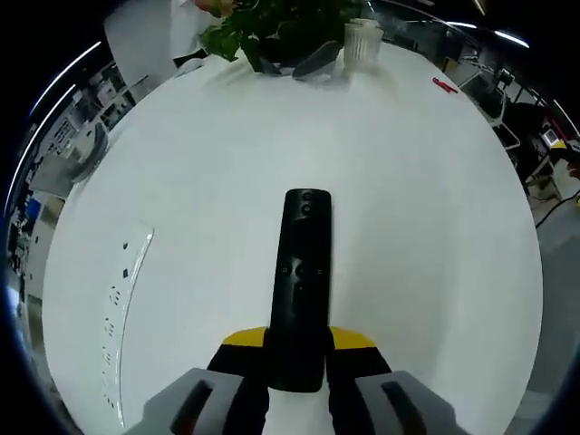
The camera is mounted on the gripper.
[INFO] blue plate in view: 0
[INFO] pixel of the slim black plastic remote control: (x=300, y=290)
[INFO] the round white table at (x=435, y=227) camera range: 153 millimeters
